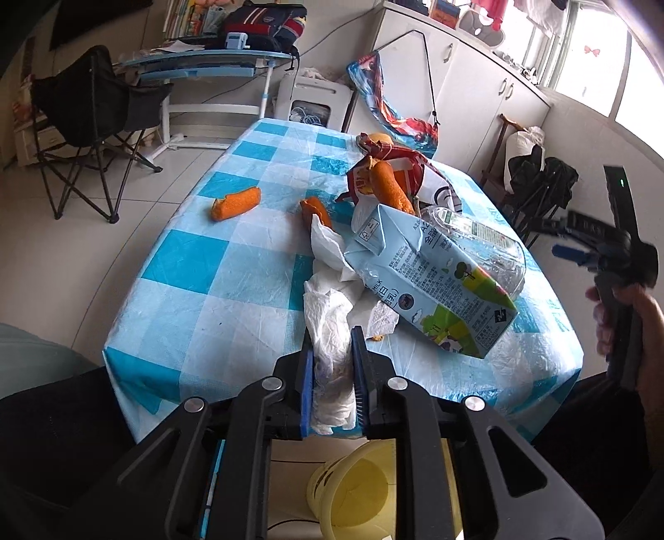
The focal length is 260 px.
distance from camera to point <479, 110> in inches?
40.3 in

In three-dimensional space, how far apart are point <479, 110> and point <425, 299> in inches?
57.5 in

hey which is further back, point <118, 231> or point <425, 299>
point <118, 231>

Can you tell how far point <337, 276> is from the camera in inches?
6.4 in

Give me the direct distance from point <118, 231> to point <506, 131>. In inches, please.
76.6 in

Say how far point <404, 359> is from point <337, 276>. In inches, please.
2.8 in

Need depth of point <506, 131> from the camera. In inches, please.
41.7 in

Along the viewing direction, how far away is point <404, 359> in inches?
6.2 in

